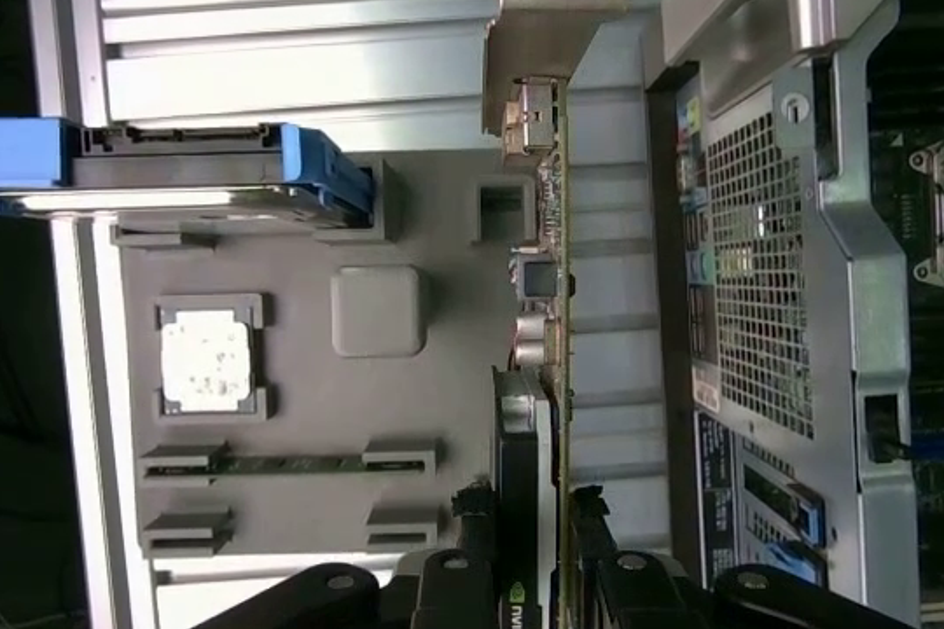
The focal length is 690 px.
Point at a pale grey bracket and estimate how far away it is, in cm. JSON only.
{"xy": [172, 535], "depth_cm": 33.6}
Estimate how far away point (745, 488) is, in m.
0.339
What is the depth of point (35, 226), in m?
1.171
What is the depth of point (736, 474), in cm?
34.9
